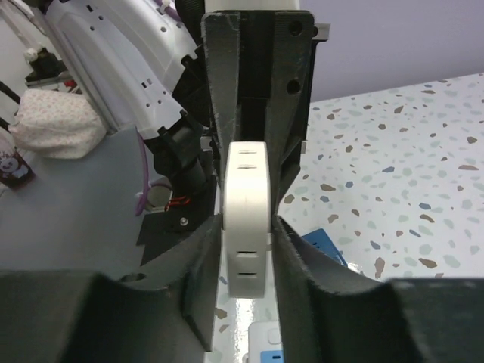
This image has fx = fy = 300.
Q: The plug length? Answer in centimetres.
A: 6.8
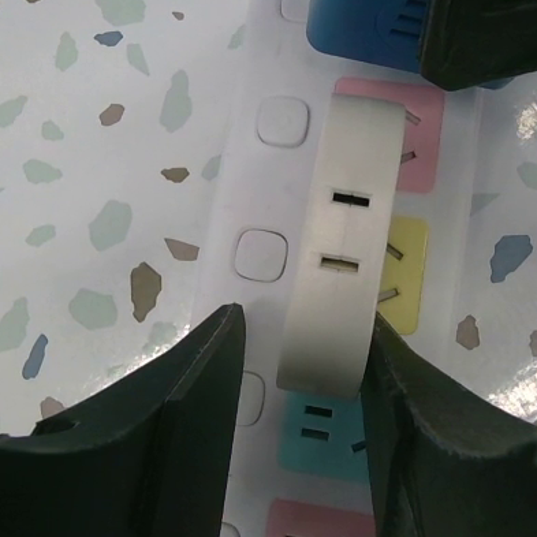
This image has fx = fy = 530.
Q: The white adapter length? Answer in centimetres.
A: 6.1
